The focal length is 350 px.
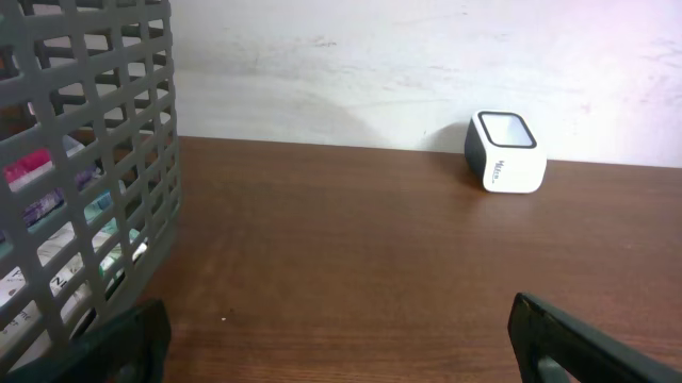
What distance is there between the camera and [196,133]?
0.631m

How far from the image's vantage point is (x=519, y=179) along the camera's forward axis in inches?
19.58

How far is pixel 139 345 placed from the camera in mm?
81

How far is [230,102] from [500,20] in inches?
17.83

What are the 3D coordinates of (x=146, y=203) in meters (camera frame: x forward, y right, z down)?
(0.294, -0.168, 0.010)

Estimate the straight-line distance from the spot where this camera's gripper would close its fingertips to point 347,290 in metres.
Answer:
0.240

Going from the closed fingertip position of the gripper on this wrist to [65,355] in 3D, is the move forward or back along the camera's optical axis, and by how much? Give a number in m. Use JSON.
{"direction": "back", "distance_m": 0.032}

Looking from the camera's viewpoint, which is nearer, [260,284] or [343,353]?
[343,353]

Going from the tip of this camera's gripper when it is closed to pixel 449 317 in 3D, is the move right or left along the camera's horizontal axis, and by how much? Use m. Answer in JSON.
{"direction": "right", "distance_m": 0.096}

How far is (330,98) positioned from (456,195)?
263mm

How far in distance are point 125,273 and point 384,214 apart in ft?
0.938

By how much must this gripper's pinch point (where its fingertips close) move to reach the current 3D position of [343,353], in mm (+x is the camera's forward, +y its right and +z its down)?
(174, 2, 93)

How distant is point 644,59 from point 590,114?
10.3cm

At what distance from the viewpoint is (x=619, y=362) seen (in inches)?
2.48

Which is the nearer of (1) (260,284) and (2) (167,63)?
(2) (167,63)

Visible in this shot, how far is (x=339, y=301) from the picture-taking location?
315mm

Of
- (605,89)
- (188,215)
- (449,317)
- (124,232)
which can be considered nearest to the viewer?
(124,232)

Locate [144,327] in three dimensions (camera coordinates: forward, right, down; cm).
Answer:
(8.4, -4.8, 3.3)

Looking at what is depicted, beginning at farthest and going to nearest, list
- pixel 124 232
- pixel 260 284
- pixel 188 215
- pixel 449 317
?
pixel 188 215 > pixel 260 284 > pixel 449 317 > pixel 124 232

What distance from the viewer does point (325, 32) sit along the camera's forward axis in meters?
0.537

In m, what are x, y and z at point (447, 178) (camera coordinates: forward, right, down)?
(0.541, 0.164, -0.022)

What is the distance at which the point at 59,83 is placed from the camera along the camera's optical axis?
6.99 inches

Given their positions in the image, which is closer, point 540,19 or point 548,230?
point 548,230

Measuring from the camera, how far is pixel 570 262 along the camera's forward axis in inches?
15.01

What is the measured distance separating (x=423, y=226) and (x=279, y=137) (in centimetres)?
32.7

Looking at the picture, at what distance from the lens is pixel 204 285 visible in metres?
0.320

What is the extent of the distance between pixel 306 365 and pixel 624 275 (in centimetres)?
35.2
